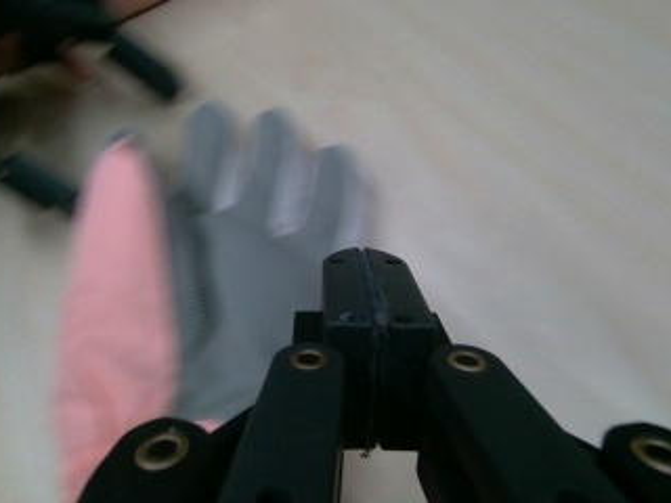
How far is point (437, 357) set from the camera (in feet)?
0.248

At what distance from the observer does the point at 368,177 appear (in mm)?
209

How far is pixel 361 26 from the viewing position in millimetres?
263

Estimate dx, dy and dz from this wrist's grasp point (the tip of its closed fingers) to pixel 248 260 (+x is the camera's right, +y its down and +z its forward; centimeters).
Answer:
(-3.7, -0.3, 6.3)

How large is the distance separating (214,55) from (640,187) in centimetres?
22.7

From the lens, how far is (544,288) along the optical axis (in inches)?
6.95

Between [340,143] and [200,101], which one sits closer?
[340,143]

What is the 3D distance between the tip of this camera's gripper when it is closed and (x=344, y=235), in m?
0.079

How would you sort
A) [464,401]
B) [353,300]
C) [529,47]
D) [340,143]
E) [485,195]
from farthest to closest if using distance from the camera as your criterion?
[529,47] → [340,143] → [485,195] → [353,300] → [464,401]

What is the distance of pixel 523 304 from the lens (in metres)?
0.174

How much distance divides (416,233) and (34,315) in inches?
6.54

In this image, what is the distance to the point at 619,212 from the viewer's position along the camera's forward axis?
19.0cm

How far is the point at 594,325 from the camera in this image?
16.8 cm

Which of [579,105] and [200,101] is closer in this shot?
[579,105]

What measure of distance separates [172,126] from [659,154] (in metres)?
0.230

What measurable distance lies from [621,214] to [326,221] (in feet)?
0.394

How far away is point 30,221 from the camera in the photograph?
0.214 metres

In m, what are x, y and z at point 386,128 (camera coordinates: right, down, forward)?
(0.025, -0.059, 0.222)

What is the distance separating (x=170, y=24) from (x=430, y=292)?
239mm

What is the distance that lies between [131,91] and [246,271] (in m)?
0.154

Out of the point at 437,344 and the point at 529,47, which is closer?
the point at 437,344

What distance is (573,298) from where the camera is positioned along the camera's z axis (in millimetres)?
174

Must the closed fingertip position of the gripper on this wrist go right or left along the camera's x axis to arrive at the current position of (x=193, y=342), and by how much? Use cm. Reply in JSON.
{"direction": "left", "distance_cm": 5.5}

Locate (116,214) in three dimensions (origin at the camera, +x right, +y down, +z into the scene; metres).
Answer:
(-0.077, -0.013, 0.156)

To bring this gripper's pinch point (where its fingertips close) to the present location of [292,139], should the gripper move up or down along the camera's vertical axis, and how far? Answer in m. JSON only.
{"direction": "up", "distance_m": 0.058}

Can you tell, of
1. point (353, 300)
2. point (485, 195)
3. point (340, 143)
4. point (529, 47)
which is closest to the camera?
point (353, 300)

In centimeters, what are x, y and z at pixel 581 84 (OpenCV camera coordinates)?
(12.0, -8.1, 22.6)
